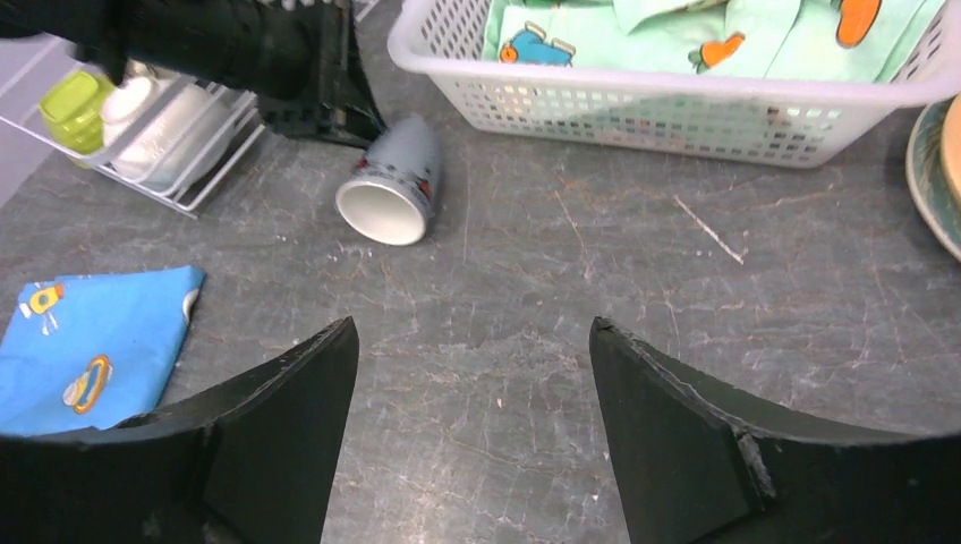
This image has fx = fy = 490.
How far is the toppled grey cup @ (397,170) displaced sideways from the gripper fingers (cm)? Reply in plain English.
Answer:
Approximately 5.8cm to the left.
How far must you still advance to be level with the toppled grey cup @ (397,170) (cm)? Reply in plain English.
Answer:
Approx. 20.2cm.
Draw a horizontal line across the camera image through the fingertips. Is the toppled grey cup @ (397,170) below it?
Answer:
No.
